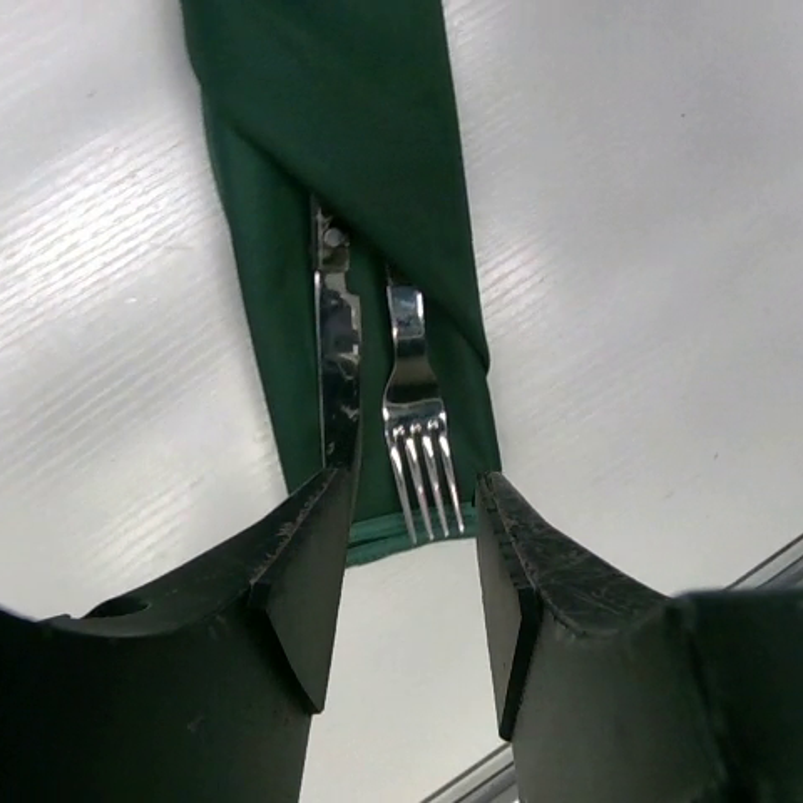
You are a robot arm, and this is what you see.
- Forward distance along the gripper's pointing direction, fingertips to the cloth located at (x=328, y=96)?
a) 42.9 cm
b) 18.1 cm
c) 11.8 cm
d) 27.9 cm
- c)
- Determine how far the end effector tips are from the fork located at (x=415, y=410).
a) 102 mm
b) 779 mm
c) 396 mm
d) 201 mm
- a)
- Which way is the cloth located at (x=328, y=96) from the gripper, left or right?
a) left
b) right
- a)
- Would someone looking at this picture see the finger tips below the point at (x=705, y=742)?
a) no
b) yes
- a)
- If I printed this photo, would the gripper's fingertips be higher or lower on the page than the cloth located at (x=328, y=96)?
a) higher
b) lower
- b)
